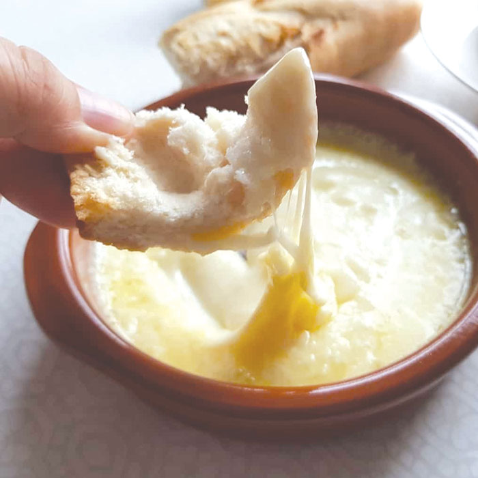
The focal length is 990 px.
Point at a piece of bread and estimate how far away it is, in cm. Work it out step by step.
Location: (199, 167)
Endpoints: (78, 227), (316, 112)
Span in pixels = sqrt((316 - 78)^2 + (227 - 112)^2) = 264 px
Real span ≈ 6.5 cm
Depth = focal length * real span / span in pixels = 990 * 6.5 / 264 = 24.4 cm
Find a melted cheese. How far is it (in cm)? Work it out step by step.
Location: (304, 280)
Endpoints: (115, 330), (465, 231)
Span in pixels = sqrt((465 - 115)^2 + (330 - 231)^2) = 364 px
Real span ≈ 10.8 cm
Depth = focal length * real span / span in pixels = 990 * 10.8 / 364 = 29.4 cm
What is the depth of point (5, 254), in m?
0.328
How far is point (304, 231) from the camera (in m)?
0.266
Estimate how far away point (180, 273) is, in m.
0.306
